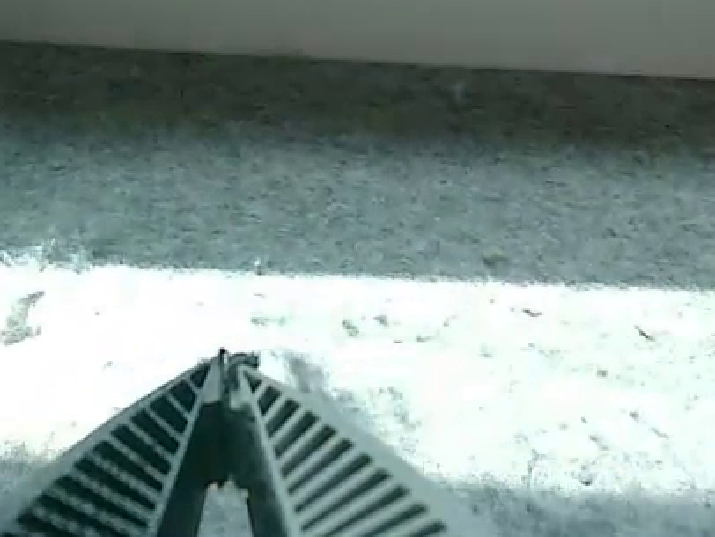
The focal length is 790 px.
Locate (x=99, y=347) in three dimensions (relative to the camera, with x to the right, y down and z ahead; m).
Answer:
(-0.089, 0.028, 0.269)

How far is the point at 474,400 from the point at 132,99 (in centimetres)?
23.6

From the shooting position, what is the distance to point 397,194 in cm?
36.4

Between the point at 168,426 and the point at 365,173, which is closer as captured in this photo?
the point at 168,426

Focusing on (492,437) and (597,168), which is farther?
(597,168)

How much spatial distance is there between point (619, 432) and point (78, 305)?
0.630 ft

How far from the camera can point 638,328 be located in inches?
12.46

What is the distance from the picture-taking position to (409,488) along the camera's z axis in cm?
9.3

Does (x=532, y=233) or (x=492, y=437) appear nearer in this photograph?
(x=492, y=437)

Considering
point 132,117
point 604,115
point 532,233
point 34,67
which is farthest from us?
point 604,115

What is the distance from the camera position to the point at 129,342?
0.273 m

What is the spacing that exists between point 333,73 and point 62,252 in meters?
0.204

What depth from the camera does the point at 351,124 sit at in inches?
16.00

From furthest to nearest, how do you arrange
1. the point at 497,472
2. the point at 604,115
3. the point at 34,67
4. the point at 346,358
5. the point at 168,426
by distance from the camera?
the point at 604,115 → the point at 34,67 → the point at 346,358 → the point at 497,472 → the point at 168,426

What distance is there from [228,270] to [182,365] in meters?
0.053

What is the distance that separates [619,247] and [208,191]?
17.9 centimetres

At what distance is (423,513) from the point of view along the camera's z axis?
0.293ft

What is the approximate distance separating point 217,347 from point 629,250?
0.608ft

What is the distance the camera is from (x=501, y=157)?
399 mm

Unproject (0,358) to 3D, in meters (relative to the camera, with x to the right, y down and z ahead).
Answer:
(-0.120, 0.030, 0.259)

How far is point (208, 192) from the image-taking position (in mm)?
346

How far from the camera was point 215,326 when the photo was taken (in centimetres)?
28.5

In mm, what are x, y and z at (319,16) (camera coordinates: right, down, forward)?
(-21, -141, 443)
